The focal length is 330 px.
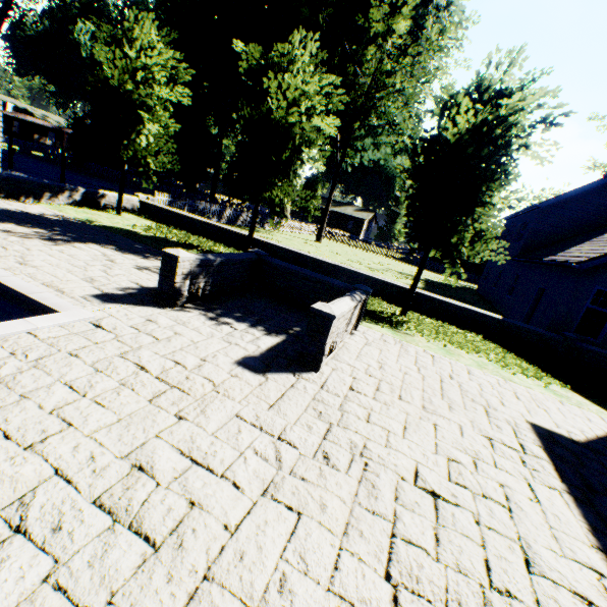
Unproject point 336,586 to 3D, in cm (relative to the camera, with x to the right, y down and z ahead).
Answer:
(24, 203, 230)

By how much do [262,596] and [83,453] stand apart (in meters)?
1.86

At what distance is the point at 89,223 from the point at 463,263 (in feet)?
138

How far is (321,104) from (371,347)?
847 cm

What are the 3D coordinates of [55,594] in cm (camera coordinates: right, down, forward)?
(-143, 168, 185)

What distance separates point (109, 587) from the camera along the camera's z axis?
1.94 metres

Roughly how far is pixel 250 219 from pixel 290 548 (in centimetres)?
2737

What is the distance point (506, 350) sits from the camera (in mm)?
10652

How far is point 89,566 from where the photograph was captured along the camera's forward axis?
2.01 m

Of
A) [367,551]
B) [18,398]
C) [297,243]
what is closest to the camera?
[367,551]

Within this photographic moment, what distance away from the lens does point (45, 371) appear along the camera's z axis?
11.9 feet

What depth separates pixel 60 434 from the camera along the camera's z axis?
2.89m

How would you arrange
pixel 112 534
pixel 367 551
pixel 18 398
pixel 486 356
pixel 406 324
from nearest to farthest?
1. pixel 112 534
2. pixel 367 551
3. pixel 18 398
4. pixel 486 356
5. pixel 406 324

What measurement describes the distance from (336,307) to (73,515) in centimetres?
441

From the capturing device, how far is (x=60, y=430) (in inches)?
115

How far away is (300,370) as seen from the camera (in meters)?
5.37

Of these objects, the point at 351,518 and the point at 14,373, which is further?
the point at 14,373

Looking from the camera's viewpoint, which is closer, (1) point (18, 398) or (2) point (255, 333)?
(1) point (18, 398)

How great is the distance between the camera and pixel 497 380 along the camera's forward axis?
25.1 ft

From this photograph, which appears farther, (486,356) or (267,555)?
(486,356)

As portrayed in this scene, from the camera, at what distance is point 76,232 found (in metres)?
9.96

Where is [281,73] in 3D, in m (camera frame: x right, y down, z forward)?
(-0.71, -7.39, 10.65)

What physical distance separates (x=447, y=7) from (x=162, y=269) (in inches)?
1427
